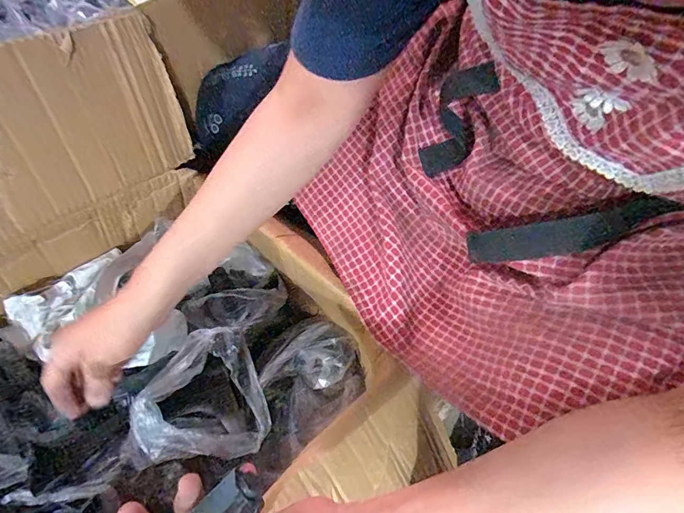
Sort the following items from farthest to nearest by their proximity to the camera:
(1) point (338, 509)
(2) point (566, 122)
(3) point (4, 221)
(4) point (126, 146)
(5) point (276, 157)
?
(4) point (126, 146) > (3) point (4, 221) > (5) point (276, 157) > (2) point (566, 122) > (1) point (338, 509)

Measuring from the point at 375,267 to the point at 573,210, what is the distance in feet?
0.65

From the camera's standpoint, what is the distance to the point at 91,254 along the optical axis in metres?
0.52

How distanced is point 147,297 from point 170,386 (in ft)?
0.38

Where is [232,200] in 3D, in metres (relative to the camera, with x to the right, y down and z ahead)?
(-0.097, -0.049, 0.360)

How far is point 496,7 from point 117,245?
1.677ft

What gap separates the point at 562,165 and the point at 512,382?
18.4cm

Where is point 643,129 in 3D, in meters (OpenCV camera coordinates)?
(0.172, -0.072, 0.238)

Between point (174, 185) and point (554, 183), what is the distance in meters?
0.44

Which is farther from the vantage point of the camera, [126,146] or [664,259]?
[126,146]

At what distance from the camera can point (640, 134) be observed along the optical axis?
0.24m

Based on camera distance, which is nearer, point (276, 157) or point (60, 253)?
point (276, 157)

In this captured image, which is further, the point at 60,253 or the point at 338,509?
the point at 60,253

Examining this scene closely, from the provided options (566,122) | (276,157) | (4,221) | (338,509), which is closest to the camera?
(338,509)

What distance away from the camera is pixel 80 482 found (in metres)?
0.40

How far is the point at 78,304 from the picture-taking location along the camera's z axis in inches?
18.75

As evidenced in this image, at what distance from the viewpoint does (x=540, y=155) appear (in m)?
0.35

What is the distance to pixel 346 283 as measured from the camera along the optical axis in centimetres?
45.6

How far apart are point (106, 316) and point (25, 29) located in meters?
0.51

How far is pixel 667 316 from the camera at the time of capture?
29.4 cm

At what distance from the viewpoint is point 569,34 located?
8.61 inches

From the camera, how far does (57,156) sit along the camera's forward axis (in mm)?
430

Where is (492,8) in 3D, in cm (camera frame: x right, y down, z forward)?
(8.2, -13.6, 22.8)
